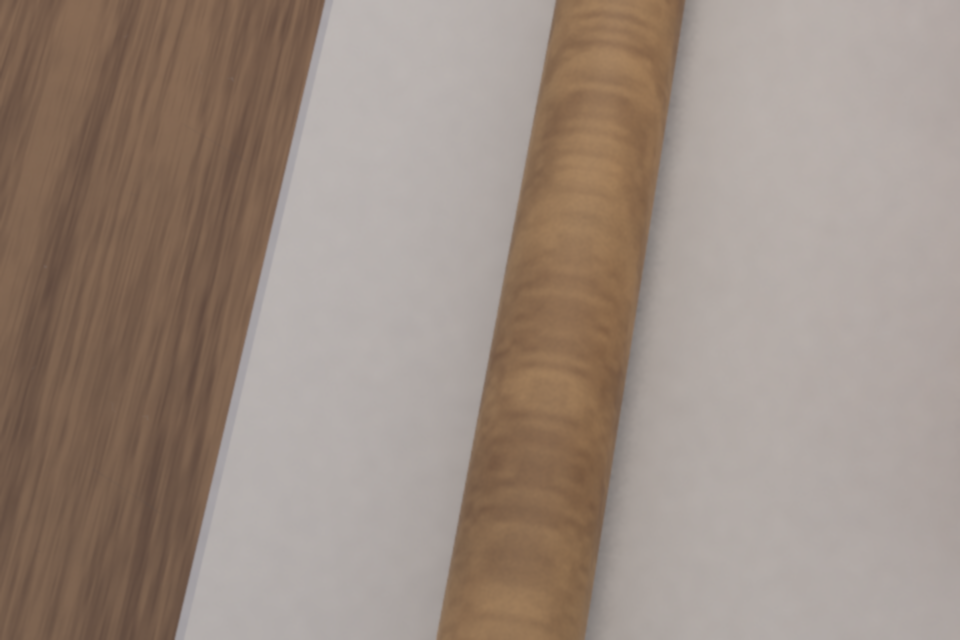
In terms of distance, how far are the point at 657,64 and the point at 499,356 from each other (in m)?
0.068

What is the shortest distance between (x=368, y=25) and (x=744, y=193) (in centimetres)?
8.4

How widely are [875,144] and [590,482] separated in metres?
0.102

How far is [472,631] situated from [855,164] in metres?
0.130

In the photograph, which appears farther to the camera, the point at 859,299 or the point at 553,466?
the point at 859,299

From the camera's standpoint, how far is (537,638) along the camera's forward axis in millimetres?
402

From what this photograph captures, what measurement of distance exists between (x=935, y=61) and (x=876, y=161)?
0.027 meters

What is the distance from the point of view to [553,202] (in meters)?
0.441

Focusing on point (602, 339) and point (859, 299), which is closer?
point (602, 339)

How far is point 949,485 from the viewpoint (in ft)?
1.446

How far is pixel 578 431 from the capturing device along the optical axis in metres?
0.420

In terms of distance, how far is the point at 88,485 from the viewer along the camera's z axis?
1.404 meters

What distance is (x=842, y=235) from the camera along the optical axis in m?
0.465

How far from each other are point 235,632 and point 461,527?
0.046 meters

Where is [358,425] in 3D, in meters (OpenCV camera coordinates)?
(-0.022, 0.019, 0.448)

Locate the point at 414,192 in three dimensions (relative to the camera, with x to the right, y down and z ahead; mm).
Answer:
(-13, -25, 471)

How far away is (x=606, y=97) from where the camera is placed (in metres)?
0.450

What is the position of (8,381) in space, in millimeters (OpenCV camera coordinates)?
(-279, 36, 1435)

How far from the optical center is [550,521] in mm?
412

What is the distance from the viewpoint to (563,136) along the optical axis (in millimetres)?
448

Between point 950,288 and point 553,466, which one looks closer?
point 553,466
